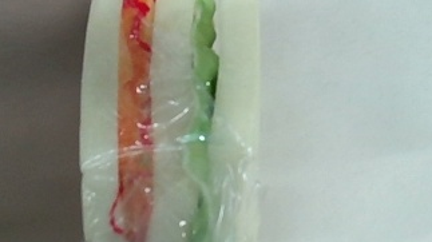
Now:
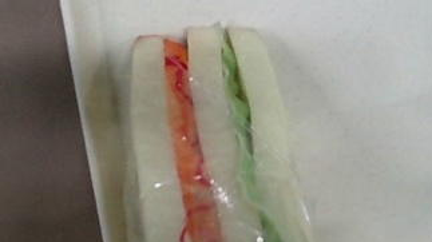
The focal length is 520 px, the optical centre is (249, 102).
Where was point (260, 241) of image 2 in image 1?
moved
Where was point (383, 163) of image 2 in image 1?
[387, 47]
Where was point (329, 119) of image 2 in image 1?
[340, 8]
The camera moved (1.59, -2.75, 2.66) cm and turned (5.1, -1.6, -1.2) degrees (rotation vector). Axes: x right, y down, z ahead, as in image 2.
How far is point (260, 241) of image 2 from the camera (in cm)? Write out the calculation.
In image 1: it moved, so can't triangulate
Depth by eye ≈ 13.7 cm
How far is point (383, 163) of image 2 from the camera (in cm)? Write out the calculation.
In image 1: (387, 47)
Lens distortion: small
Without the rotation = (387, 47) rotated by (-5.1, 1.6, 1.2) degrees = (403, 96)
Disparity in y = 96 - 163 = -67 px
Pixels from centre = 96 - 102 = -6 px
Depth = (focal length * move down - pixels from centre * move ahead) / disparity = (520 * (-2.75) - (-6) * 2.66) / (-67) = (-1430 - (-15.96)) / (-67) = -1414.04 / (-67) = 21.1 cm
